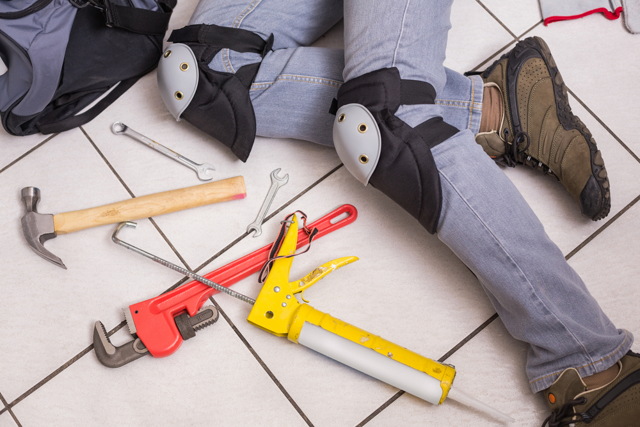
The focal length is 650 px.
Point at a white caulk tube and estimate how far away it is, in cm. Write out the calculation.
Position in the image: (386, 368)
Edges: (301, 333), (511, 422)
Apparent span = √((511 − 301)² + (422 − 333)²) = 228 px
Actual span ≈ 30.4 cm
Distance = focal length × actual span / apparent span = 650 × 30.4 / 228 = 86.7 cm
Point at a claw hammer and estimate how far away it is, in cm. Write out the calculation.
Position in the image: (118, 210)
Edges: (22, 230), (243, 187)
Apparent span = √((243 − 22)² + (230 − 187)²) = 225 px
Actual span ≈ 33.2 cm
Distance = focal length × actual span / apparent span = 650 × 33.2 / 225 = 95.9 cm
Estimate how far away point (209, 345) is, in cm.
93.9
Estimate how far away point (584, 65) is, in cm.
104.1
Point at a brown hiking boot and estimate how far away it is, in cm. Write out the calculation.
Position in the image: (544, 127)
Edges: (502, 56), (600, 219)
Apparent span = √((600 − 502)² + (219 − 56)²) = 190 px
Actual span ≈ 27.6 cm
Distance = focal length × actual span / apparent span = 650 × 27.6 / 190 = 94.4 cm
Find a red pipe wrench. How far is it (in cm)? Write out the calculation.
Position in the image: (189, 302)
Edges: (99, 358), (352, 206)
Apparent span = √((352 − 99)² + (358 − 206)²) = 295 px
Actual span ≈ 41.8 cm
Distance = focal length × actual span / apparent span = 650 × 41.8 / 295 = 92.1 cm
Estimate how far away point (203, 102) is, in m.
0.932
